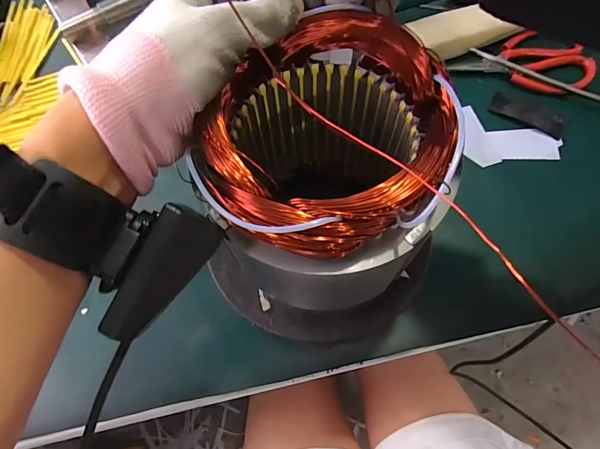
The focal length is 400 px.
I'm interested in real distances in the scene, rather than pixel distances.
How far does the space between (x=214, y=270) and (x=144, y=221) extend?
0.154 m

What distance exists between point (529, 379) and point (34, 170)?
114.3cm

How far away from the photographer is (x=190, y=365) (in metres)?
0.333

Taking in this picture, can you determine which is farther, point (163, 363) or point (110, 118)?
point (163, 363)

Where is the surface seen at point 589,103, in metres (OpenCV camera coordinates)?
(0.284, -0.118, 0.392)

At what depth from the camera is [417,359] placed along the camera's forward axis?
0.497 m

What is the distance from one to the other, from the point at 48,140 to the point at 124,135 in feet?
0.091

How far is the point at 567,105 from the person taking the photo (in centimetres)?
39.4

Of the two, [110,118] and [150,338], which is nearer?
[110,118]

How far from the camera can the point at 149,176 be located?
7.63 inches

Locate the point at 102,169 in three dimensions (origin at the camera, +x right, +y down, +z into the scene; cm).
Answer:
(-8.6, -2.4, 17.6)

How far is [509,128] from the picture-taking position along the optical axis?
39.4 centimetres

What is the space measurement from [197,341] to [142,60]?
0.786 feet

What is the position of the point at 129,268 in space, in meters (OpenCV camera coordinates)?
(-0.080, 0.021, 0.188)

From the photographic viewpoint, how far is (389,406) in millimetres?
500

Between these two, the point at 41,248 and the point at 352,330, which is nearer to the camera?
the point at 41,248

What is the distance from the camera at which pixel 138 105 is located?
0.173 metres

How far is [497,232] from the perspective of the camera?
361mm

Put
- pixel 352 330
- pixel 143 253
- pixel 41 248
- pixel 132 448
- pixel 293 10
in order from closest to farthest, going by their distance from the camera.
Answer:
pixel 41 248 < pixel 143 253 < pixel 293 10 < pixel 352 330 < pixel 132 448

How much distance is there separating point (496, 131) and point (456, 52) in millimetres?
95

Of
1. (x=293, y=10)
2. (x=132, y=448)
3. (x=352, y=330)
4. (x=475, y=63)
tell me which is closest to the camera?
(x=293, y=10)

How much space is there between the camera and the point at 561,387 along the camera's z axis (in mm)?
975

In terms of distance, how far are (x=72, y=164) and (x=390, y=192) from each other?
138mm
